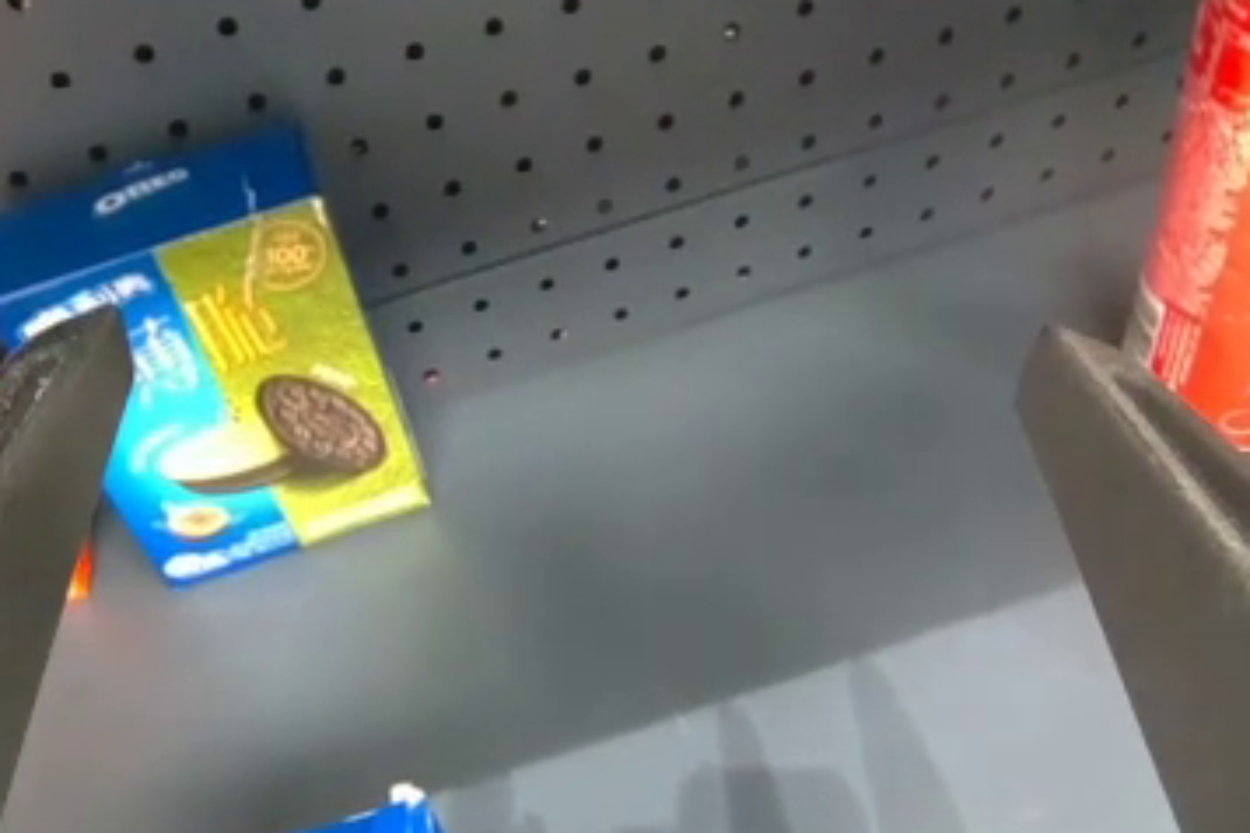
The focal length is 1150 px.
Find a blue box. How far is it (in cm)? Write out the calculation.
Pixel: (260, 456)
Edges: (120, 172), (265, 559)
Apparent span = √((265 − 120)² + (559 − 172)²) = 413 px
Real span ≈ 14.0 cm
Depth = focal length × real span ÷ apparent span = 1150 × 14.0 ÷ 413 = 39.0 cm
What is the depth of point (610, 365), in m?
0.45
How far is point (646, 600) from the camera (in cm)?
37.0
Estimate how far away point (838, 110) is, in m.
0.40
